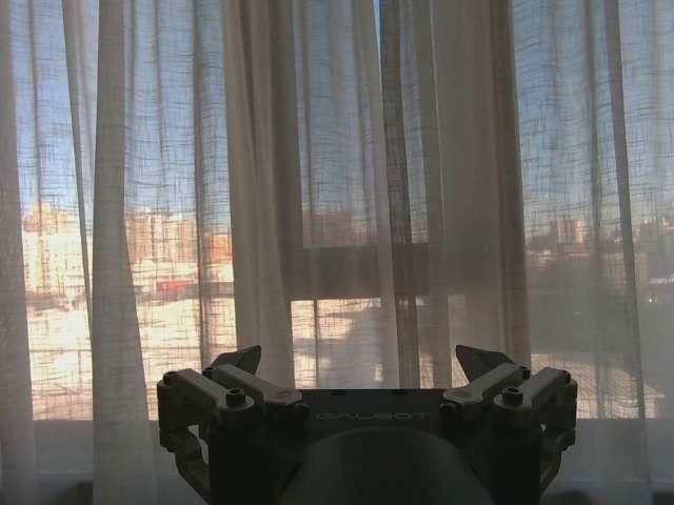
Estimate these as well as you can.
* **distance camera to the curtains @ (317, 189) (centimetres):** 104
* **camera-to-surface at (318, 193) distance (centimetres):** 104
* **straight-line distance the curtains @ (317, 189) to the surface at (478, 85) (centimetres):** 48
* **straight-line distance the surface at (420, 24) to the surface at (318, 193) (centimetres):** 49
